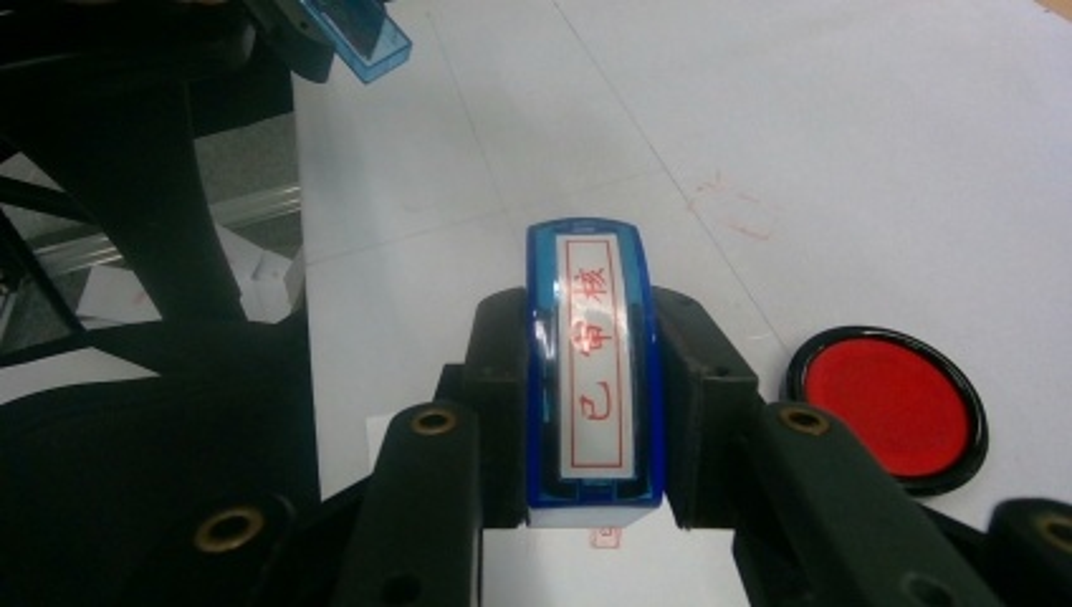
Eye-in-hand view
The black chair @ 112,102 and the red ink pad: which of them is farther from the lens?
The black chair
